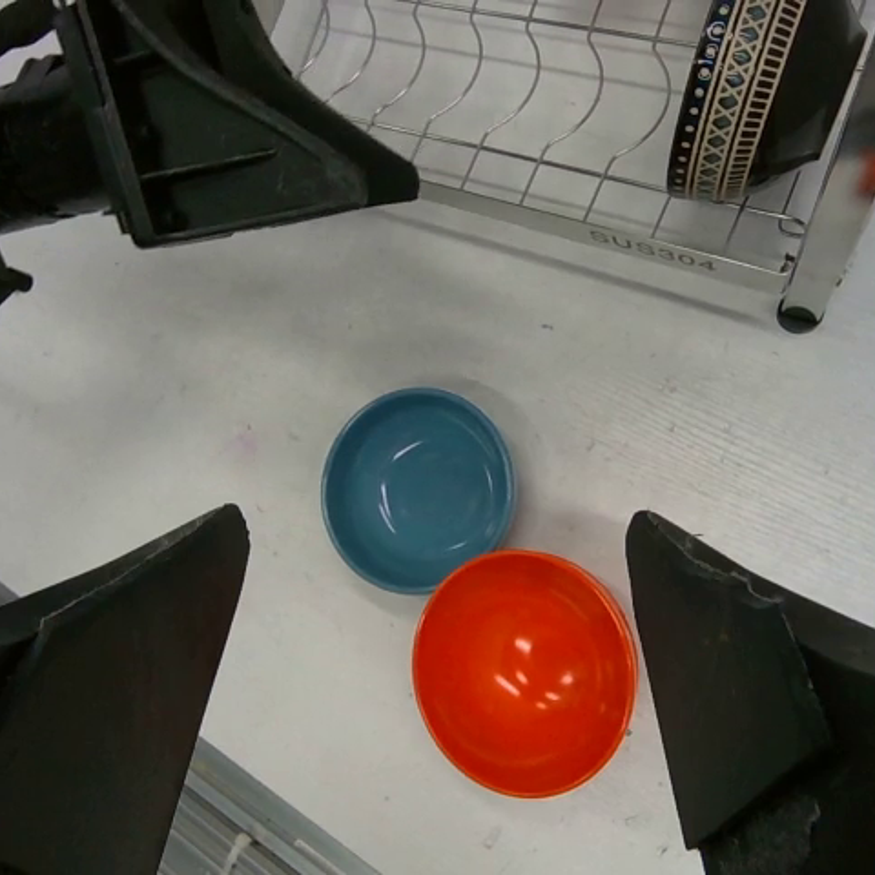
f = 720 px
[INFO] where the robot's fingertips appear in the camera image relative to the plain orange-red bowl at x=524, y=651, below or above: above
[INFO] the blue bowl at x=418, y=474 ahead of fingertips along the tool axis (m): 0.185
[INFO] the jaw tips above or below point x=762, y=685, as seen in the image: above
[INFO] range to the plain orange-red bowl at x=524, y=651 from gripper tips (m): 0.228
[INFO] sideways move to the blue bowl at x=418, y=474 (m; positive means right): -0.024
